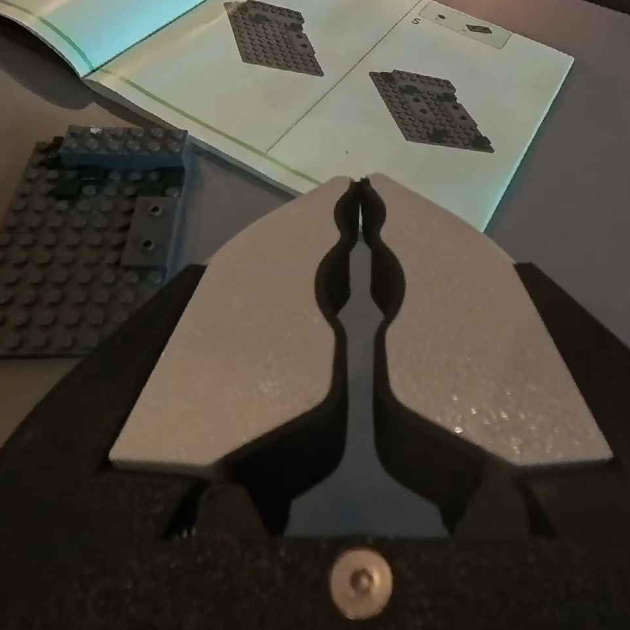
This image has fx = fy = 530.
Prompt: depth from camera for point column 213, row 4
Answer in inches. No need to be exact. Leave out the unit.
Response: 11

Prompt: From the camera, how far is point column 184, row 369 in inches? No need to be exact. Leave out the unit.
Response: 3

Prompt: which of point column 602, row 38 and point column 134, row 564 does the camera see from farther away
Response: point column 602, row 38

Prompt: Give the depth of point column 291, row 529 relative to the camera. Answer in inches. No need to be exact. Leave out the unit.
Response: 7

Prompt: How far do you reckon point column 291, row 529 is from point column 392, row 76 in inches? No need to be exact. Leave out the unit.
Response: 8

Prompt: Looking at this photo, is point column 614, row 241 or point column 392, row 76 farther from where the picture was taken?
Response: point column 392, row 76

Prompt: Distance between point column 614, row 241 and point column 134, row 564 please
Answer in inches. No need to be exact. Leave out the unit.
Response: 9

